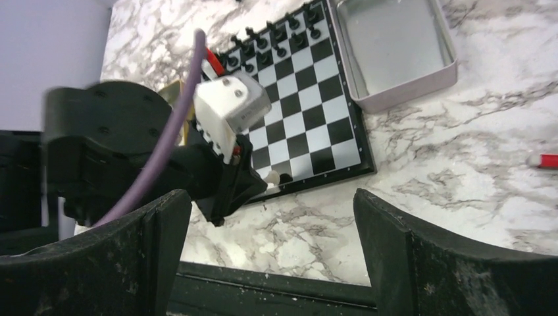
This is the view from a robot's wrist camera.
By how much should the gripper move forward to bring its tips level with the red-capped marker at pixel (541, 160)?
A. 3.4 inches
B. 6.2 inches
A. 3.4 inches
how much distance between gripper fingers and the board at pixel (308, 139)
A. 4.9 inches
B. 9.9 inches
B. 9.9 inches
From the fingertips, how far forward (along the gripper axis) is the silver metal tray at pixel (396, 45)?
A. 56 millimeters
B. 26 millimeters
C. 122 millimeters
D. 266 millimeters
D. 266 millimeters
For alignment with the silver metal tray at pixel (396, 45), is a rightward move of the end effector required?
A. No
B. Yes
B. Yes
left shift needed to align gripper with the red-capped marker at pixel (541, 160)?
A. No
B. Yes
A. No
